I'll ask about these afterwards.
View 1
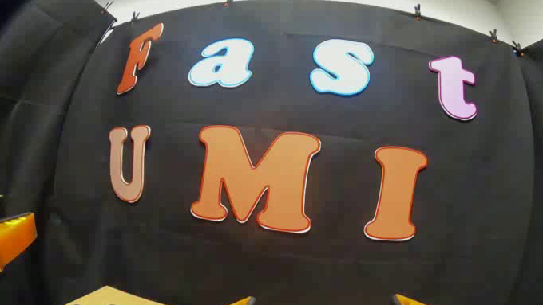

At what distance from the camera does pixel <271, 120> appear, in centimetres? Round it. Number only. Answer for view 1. 71
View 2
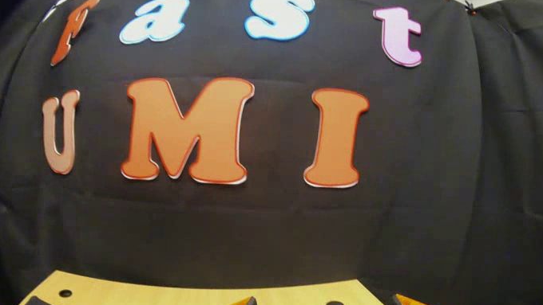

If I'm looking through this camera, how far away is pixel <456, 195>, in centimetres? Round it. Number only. 67
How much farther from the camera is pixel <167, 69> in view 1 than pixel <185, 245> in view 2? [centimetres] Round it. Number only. 12
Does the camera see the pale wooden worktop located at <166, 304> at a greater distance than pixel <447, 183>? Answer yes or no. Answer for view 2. no
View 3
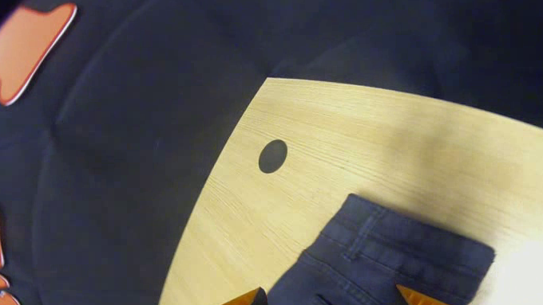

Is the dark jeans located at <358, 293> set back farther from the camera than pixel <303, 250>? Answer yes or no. no
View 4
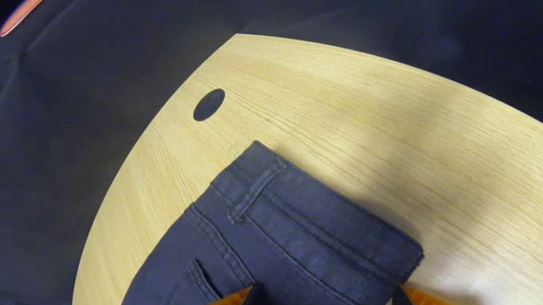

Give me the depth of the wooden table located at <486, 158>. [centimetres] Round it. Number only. 13
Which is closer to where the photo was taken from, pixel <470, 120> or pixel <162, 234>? pixel <470, 120>
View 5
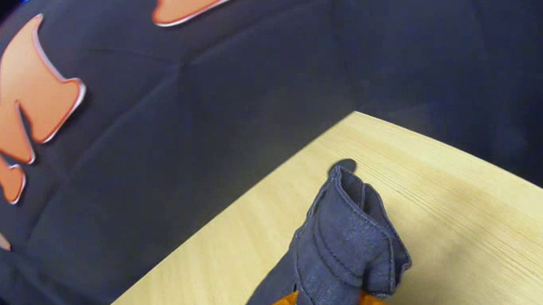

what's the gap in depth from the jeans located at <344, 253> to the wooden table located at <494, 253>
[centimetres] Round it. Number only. 5
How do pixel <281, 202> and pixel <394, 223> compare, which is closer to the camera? pixel <394, 223>
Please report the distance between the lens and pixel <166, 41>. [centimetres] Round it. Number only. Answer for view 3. 33
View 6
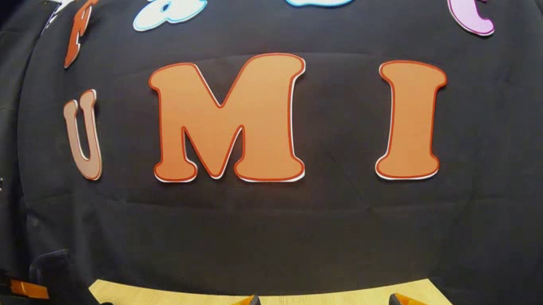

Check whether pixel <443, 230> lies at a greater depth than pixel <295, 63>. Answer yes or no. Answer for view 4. no
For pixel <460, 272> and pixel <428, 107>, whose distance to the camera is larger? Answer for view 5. pixel <428, 107>
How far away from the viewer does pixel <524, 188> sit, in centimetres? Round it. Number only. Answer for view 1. 54
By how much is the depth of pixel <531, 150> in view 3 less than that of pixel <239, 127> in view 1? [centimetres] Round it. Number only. 57
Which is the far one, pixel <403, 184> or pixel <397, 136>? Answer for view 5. pixel <397, 136>
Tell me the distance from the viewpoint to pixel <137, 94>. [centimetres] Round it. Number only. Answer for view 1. 79
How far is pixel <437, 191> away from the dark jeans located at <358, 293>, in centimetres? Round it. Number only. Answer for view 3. 13
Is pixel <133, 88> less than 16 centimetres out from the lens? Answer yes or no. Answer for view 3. no
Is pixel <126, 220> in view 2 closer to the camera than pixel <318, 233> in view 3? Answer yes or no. no
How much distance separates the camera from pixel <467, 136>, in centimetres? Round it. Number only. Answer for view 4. 14
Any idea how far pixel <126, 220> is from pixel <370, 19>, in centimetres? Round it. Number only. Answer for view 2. 99
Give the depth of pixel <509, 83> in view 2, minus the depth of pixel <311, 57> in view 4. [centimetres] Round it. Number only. 28
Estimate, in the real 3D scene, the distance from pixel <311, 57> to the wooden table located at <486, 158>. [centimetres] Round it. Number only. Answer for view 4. 22
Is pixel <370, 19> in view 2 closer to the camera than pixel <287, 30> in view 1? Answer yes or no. yes
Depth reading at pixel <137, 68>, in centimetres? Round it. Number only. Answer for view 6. 53
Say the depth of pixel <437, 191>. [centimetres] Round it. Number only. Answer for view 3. 20
